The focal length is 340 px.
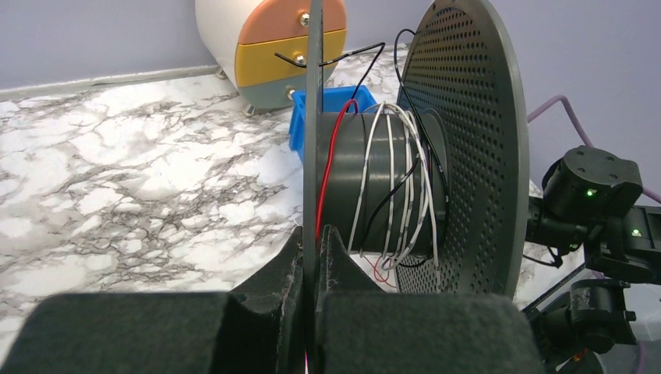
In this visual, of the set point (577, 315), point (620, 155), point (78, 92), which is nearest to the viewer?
point (577, 315)

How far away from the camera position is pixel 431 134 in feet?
0.541

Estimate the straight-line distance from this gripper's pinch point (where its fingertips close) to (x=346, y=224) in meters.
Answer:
0.017

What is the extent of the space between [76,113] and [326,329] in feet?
2.394

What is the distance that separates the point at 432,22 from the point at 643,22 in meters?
0.677

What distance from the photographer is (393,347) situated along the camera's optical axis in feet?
0.101

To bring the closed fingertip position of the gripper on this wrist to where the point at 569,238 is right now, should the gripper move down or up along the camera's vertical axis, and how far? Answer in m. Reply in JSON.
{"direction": "down", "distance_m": 0.035}

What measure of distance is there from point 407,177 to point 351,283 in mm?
80

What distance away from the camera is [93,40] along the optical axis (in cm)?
58.8

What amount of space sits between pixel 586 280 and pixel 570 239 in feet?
0.573

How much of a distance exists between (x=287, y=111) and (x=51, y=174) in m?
0.419

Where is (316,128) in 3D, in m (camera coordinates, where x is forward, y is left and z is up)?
(0.104, 0.005, 0.019)

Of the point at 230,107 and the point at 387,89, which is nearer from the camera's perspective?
the point at 230,107

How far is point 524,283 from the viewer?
61.8 centimetres

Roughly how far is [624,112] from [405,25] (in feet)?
1.876

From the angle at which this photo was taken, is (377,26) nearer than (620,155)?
No

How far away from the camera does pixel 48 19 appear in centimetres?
53.5

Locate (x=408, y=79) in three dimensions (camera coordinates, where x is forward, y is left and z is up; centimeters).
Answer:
(21.4, -4.8, 7.1)

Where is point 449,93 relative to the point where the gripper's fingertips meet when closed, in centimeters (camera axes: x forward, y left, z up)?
(0.6, -6.1, 6.4)

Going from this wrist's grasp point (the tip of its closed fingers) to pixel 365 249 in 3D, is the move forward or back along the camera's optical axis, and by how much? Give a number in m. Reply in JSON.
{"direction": "forward", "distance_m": 0.021}

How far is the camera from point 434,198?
153mm

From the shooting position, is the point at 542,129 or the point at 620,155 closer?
the point at 620,155

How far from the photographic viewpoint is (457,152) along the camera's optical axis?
147mm

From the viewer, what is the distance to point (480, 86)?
0.126 meters

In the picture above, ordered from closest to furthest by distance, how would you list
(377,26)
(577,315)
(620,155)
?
(577,315)
(620,155)
(377,26)

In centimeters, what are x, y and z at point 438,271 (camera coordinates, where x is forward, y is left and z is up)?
(16.0, -5.0, -3.8)

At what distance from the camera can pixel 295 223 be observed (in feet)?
1.873
